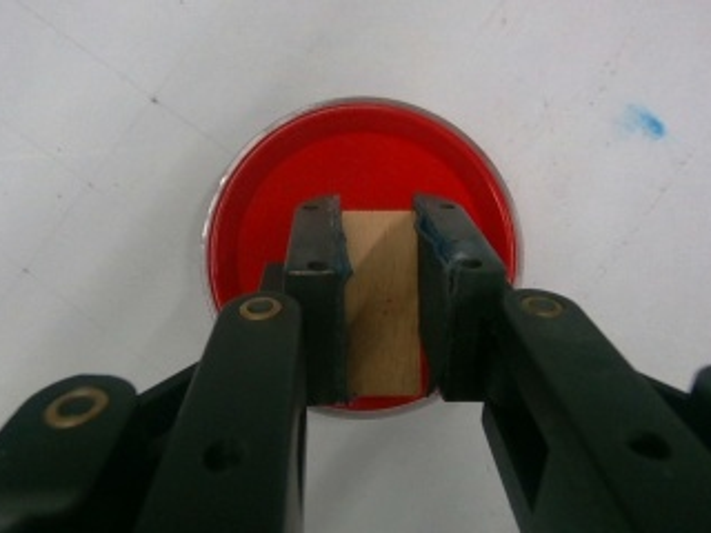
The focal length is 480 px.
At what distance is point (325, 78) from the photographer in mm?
136

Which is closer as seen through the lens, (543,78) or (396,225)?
(396,225)

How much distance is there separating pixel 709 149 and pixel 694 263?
0.105ft

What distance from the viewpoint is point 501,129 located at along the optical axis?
0.442 feet

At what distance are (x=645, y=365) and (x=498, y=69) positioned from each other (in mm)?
91

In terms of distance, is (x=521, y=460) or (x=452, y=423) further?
(x=452, y=423)

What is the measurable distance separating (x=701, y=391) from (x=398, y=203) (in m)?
0.075

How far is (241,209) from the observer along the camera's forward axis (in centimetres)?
12.0

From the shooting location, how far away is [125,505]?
5.4cm

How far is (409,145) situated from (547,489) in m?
0.086

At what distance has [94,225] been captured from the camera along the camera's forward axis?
0.439ft

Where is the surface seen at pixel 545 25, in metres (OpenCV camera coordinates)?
(0.054, -0.068, 0.136)

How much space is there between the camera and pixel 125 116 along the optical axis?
13.6 cm

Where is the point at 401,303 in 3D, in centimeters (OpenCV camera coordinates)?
(0.9, 0.7, 9.5)

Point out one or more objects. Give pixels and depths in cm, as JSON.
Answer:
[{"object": "red dish", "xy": [367, 152], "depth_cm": 12.2}, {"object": "small wooden block", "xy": [383, 305], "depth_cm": 9.5}]

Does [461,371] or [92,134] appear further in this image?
[92,134]

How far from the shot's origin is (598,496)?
47 mm

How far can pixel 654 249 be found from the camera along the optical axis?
0.435 ft
